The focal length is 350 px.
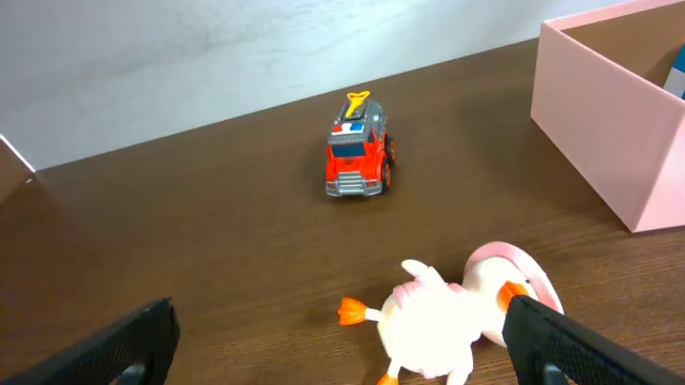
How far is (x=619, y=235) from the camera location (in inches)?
9.92

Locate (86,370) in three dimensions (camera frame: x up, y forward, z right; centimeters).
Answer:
(-3.3, 6.3, -4.7)

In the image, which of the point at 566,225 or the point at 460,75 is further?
the point at 460,75

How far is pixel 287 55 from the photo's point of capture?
550mm

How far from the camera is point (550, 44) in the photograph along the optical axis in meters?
0.320

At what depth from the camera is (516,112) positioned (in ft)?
1.334

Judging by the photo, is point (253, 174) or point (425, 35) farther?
point (425, 35)

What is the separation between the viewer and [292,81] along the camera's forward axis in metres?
0.575

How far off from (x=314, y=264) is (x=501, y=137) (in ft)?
0.804

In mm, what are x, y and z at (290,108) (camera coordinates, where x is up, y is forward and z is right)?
(140, 574, -87)

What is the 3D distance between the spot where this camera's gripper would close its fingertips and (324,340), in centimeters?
16.6

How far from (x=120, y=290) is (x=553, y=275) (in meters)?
0.379

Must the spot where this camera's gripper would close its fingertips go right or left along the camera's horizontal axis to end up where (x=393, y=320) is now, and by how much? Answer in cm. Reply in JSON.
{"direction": "right", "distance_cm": 2.9}

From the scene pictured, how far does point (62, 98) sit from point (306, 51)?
0.411m

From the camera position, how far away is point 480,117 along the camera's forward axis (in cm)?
41.8

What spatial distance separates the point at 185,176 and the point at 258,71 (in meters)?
0.210

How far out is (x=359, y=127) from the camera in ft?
1.057

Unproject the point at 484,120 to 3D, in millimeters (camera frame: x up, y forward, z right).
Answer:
(87, 412, 167)

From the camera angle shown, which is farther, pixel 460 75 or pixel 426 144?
pixel 460 75

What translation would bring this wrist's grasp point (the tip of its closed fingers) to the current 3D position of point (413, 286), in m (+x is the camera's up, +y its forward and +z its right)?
(-0.021, 0.111, 0.043)

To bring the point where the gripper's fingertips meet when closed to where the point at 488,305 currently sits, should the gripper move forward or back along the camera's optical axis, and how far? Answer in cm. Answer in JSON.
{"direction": "forward", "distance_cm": 9.9}

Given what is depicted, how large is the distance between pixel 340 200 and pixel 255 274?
11.3 cm

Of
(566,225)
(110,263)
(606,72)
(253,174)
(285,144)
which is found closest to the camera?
(606,72)

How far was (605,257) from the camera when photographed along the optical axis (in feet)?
0.793

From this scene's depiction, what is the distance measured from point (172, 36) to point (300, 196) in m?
0.349

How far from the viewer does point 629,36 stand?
0.330 meters

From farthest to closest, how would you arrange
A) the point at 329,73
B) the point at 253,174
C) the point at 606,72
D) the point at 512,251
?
the point at 329,73, the point at 253,174, the point at 606,72, the point at 512,251
